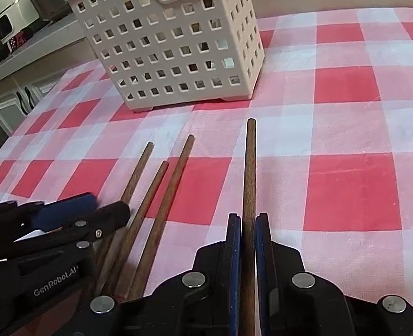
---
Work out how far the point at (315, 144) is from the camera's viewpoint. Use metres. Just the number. 0.190
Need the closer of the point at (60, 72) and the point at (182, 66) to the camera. point at (182, 66)
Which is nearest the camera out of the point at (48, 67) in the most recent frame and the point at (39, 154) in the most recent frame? point at (39, 154) in the most recent frame
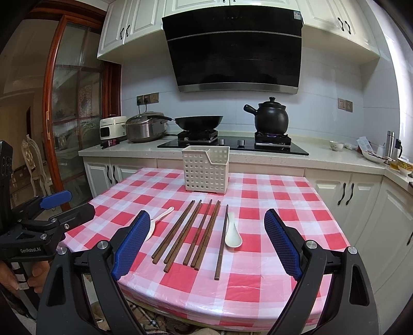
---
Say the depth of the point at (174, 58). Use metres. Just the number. 0.922
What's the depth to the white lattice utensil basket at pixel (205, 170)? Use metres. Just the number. 0.513
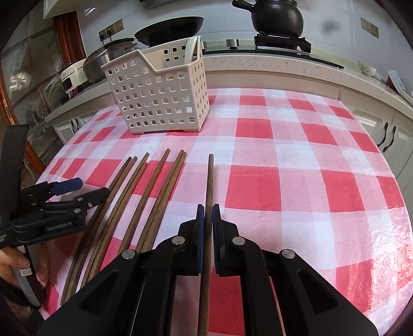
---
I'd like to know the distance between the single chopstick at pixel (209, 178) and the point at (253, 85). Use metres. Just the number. 0.317
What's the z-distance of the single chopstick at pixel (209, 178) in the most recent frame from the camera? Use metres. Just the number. 0.166
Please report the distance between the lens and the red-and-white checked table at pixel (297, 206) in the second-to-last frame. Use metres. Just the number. 0.426
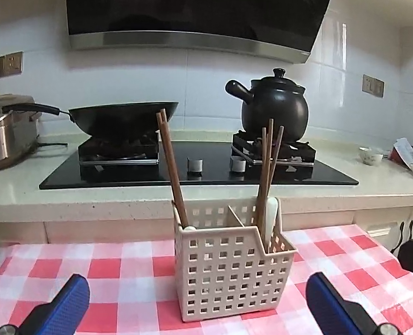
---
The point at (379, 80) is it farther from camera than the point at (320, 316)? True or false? true
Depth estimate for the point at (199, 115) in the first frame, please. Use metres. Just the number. 0.261
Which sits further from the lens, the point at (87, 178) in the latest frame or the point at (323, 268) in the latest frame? point at (87, 178) in the latest frame
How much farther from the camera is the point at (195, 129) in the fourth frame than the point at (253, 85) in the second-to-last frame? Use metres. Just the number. 0.700
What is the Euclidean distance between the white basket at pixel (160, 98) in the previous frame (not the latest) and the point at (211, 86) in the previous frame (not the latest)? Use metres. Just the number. 0.225
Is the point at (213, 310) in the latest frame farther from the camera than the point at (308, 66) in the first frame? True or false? true
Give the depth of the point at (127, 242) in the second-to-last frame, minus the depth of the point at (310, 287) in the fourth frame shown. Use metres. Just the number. 0.030
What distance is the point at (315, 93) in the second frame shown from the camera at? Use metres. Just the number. 0.950
